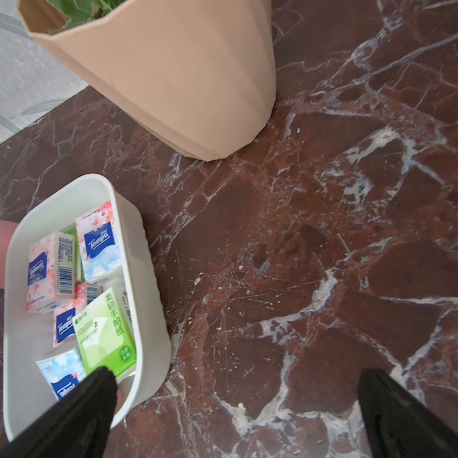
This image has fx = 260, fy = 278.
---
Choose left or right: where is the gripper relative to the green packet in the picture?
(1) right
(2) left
1
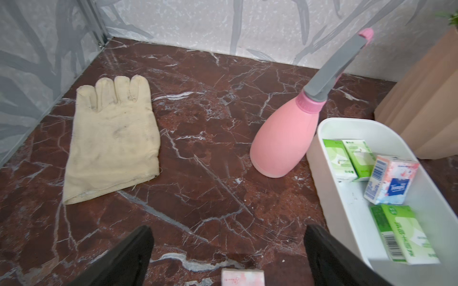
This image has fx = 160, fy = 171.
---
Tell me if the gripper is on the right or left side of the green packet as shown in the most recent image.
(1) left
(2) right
1
